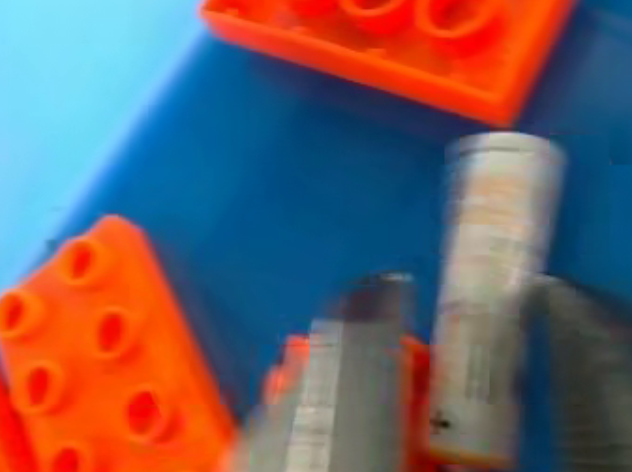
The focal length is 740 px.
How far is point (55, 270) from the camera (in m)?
0.128
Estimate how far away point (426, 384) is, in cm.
9.9
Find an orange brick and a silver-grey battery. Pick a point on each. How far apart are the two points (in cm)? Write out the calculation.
Orange brick: at (117, 399), depth ≈ 11.6 cm
Silver-grey battery: at (505, 175), depth ≈ 10.5 cm
Gap across the image ≈ 6.8 cm
Depth gap = 11.6 − 10.5 = 1.1 cm
Straight-line distance = √(gap across the image² + depth gap²) = √(6.8² + 1.1²) = 6.9 cm
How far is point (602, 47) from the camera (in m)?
0.116
